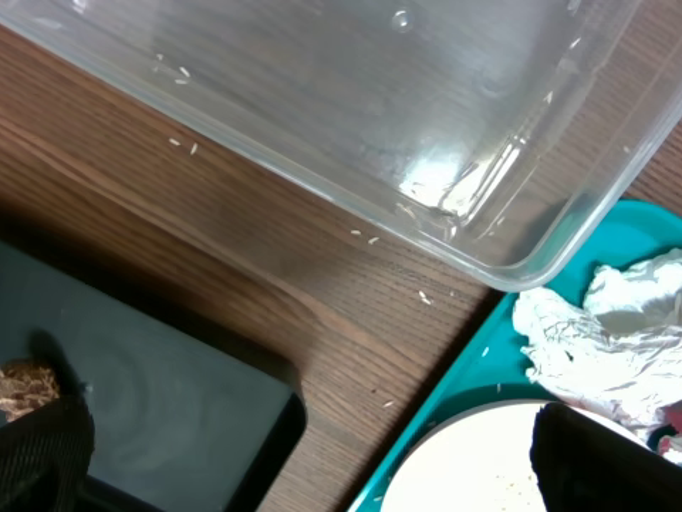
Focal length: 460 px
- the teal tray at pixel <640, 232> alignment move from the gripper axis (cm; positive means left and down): -19, 3
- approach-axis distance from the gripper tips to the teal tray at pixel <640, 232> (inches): 7
